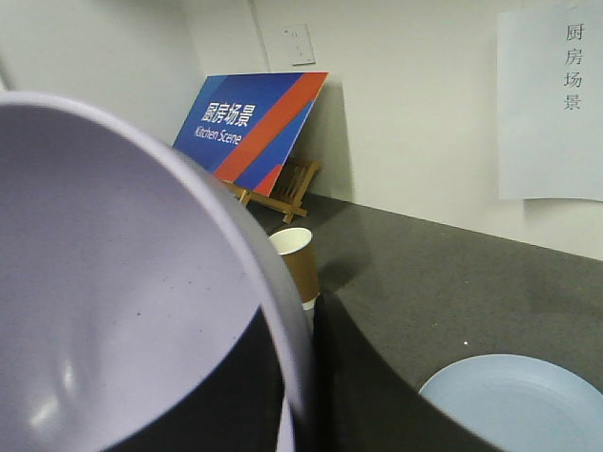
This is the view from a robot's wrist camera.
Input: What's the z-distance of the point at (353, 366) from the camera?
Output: About 8.4 centimeters.
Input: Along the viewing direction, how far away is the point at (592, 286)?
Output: About 74.3 centimeters.
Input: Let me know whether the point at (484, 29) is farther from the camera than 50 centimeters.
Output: Yep.
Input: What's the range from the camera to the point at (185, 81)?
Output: About 144.6 centimeters.
